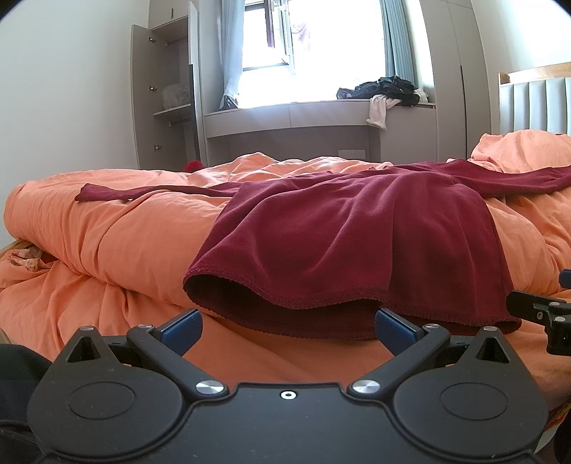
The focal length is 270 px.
- how about pixel (285, 362), is it farther than 590 mm from the camera
= No
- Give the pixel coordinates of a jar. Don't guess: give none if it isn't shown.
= none
- Locate the open wardrobe and estimate the distance from the camera (millimetres). Don't guess: give none if it isn't shown.
= (164, 96), 1983 mm
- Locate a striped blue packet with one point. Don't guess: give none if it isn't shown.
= none
- Pixel (317, 238) is how far from the camera (millimetres)? Roughly is fine.
= 286
